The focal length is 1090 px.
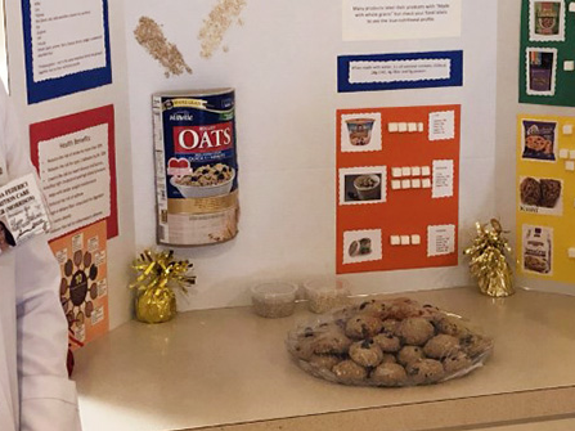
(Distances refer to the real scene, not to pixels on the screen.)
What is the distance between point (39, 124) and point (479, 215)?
81 cm

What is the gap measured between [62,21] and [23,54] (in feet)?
0.29

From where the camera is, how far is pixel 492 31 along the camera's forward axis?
1876 mm

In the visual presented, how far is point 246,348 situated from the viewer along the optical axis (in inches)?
69.0

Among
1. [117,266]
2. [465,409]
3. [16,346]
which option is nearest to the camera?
[16,346]

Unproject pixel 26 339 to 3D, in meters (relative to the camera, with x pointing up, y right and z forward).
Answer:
(-0.14, -0.31, 1.32)

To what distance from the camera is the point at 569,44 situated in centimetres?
184

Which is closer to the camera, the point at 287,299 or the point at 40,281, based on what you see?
the point at 40,281

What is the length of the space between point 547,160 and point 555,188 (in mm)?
52

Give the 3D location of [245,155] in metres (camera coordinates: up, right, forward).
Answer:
(0.10, -0.07, 1.86)

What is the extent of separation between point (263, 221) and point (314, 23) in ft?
1.16

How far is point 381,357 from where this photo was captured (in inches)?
63.3

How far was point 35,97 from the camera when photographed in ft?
5.30

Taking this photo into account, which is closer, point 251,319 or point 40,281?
point 40,281

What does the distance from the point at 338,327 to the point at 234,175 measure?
32 centimetres

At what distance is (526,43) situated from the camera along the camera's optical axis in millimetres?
1866

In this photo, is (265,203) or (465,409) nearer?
(465,409)

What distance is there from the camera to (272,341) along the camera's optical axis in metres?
1.78

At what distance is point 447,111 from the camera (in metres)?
1.89

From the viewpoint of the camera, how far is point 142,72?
1796mm

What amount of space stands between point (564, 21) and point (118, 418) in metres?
0.98

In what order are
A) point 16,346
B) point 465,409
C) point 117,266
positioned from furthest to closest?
point 117,266 > point 465,409 > point 16,346

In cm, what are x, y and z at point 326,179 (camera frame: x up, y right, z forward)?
(6, 7, 189)
